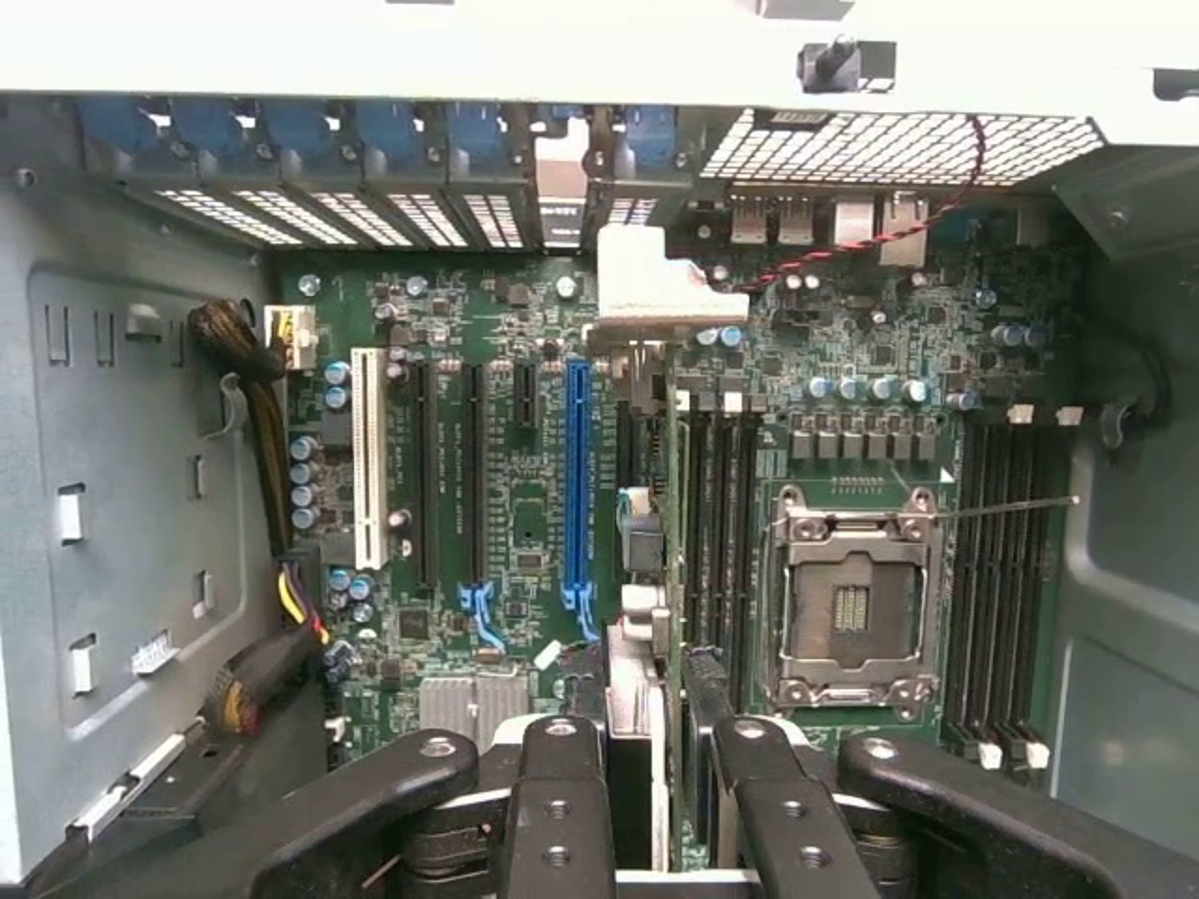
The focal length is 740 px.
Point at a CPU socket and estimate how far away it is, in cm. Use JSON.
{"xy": [851, 585], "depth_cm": 30.7}
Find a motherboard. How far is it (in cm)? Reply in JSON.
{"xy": [493, 486], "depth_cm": 29.8}
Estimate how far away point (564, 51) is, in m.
0.139
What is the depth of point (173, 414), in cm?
22.3
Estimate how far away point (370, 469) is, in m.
0.280
